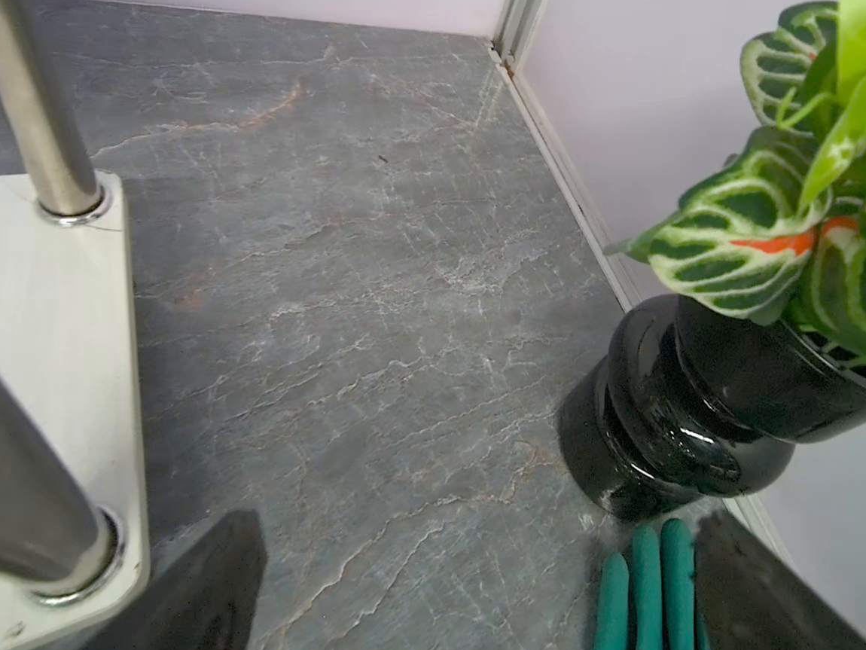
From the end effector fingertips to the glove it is 0.25 m.
